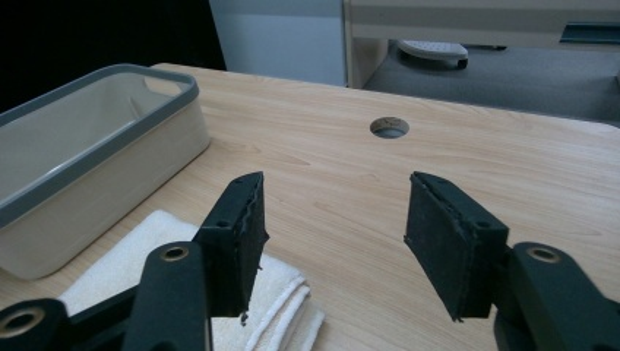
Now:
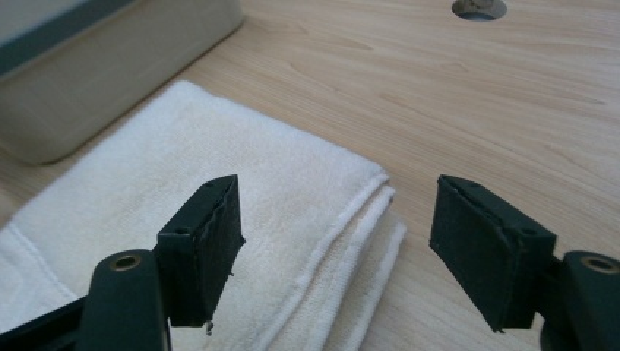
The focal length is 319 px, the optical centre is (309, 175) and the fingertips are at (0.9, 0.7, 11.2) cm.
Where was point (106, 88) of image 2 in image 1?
[96, 212]
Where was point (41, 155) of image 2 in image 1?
[37, 273]
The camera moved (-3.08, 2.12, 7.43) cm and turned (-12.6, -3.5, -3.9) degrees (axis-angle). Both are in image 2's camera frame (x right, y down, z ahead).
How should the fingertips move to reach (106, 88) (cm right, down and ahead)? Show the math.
Same point in image 1: (96, 212)
Lens distortion: small
With the camera's turn undone = (96, 212) rotated by (12.6, 3.5, 3.9) degrees = (123, 128)
Parallax in y = 128 - 88 = 40 px
Pixels from centre = 128 - 175 = -47 px
Depth = (focal length * move down - pixels from centre * move ahead) / parallax = (319 * 2.12 - (-47) * 7.43) / 40 = (676.28 - (-349.21)) / 40 = 1025.49 / 40 = 25.6 cm
Right of the camera: about -16.5 cm
Down from the camera: about -7.0 cm
Offset = (right, down, depth) - fingertips = (-16.5, -7.0, 25.6) - (0.9, 0.7, 11.2) = (-17.4, -7.7, 14.4) cm
Would the fingertips close on that exact spot? no
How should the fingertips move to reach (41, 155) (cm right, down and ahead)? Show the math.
Same point in image 1: (37, 273)
Lens distortion: small
With the camera's turn undone = (37, 273) rotated by (12.6, 3.5, 3.9) degrees = (74, 181)
Parallax in x = 74 - 41 = 33 px
Pixels from centre = 74 - 309 = -235 px
Depth = (focal length * move right - pixels from centre * move ahead) / parallax = (319 * (-3.08) - (-235) * 7.43) / 33 = (-982.52 - (-1746.05)) / 33 = 763.53 / 33 = 23.1 cm
Right of the camera: about -19.6 cm
Down from the camera: about -1.4 cm
Offset = (right, down, depth) - fingertips = (-19.6, -1.4, 23.1) - (0.9, 0.7, 11.2) = (-20.5, -2.1, 11.9) cm
Would the fingertips close on that exact spot? no
